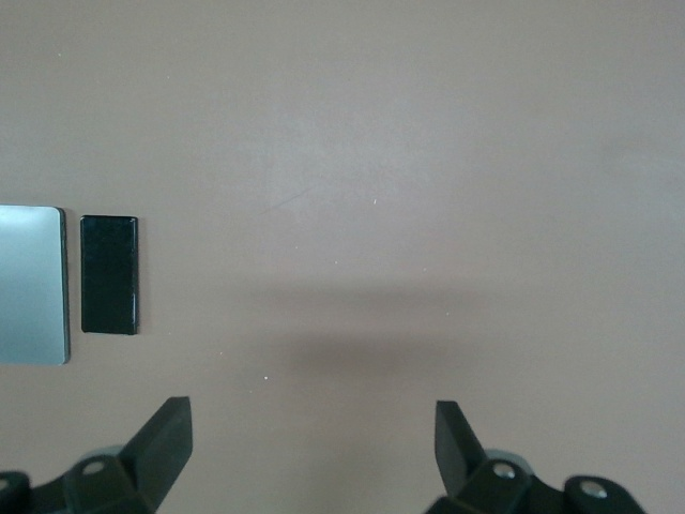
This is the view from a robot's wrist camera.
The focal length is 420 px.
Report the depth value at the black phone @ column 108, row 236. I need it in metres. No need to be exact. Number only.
0.54

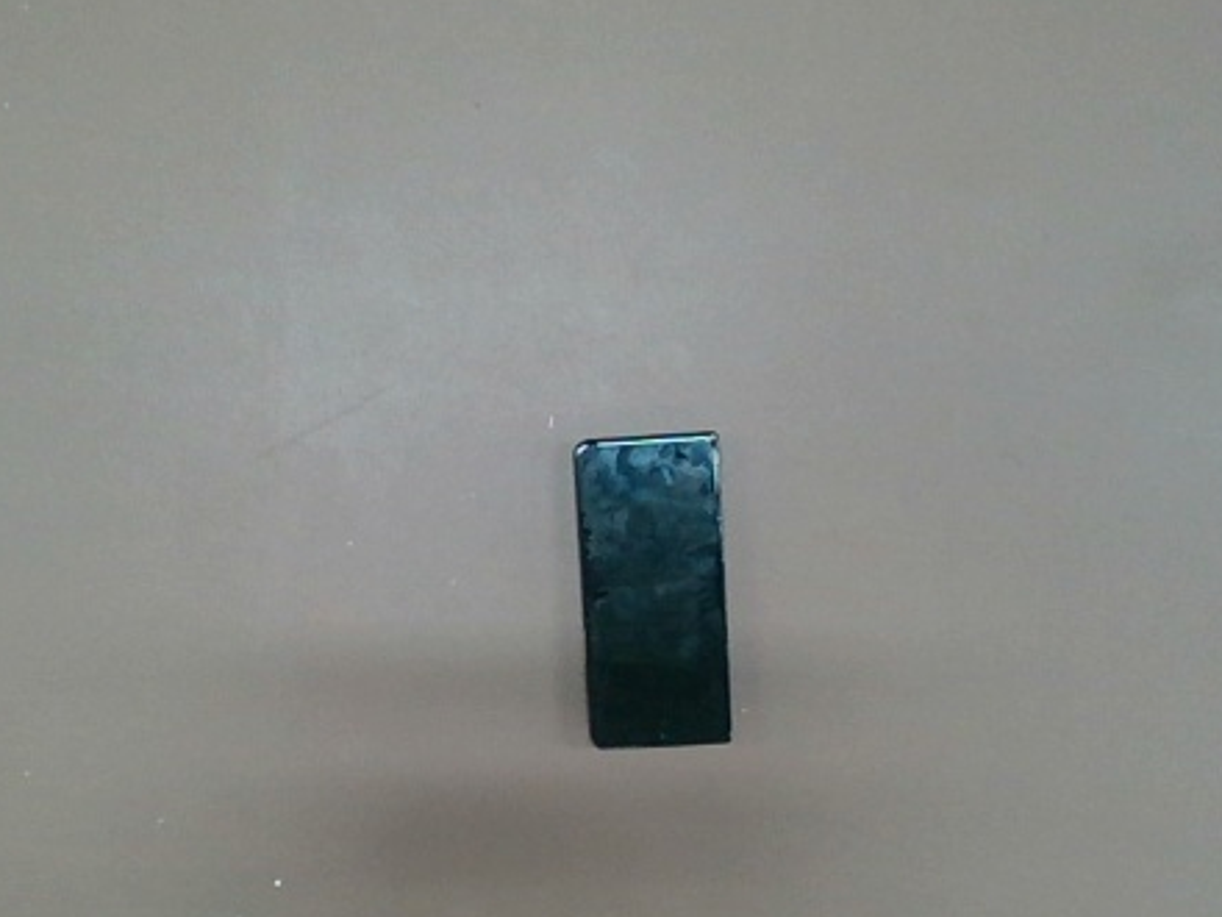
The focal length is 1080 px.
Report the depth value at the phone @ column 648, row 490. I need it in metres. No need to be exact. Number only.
0.54

